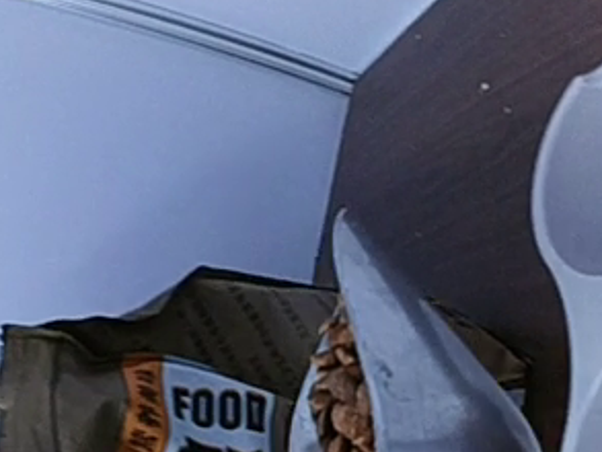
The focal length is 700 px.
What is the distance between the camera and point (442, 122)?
62.9 centimetres

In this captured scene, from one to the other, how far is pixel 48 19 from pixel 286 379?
2.498 feet

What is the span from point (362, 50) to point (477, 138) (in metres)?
0.416

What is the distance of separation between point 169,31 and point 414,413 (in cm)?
91.9

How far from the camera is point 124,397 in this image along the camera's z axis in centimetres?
27.8

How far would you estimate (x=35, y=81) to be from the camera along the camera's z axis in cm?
87.5

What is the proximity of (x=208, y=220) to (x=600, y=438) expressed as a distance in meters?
0.683

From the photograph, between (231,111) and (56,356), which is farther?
(231,111)

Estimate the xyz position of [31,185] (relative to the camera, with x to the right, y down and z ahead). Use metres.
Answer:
(-0.338, -0.057, 0.838)

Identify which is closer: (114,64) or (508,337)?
(508,337)

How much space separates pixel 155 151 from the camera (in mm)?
901

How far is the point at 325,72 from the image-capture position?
98.7 cm

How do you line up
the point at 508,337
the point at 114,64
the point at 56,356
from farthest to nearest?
the point at 114,64, the point at 508,337, the point at 56,356

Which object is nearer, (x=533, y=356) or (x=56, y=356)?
(x=56, y=356)

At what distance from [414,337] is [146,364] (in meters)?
0.212

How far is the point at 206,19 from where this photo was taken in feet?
3.086

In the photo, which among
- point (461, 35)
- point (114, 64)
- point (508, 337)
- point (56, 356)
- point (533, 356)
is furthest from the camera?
point (114, 64)

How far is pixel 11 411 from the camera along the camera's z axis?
25.6cm

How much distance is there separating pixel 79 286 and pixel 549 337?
0.604 m

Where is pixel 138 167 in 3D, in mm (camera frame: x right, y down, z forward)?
(-209, -78, 889)

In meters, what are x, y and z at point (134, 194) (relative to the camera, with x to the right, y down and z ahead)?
(-0.212, -0.043, 0.876)

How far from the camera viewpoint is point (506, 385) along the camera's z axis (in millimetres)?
377

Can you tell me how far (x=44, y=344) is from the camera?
0.927 ft
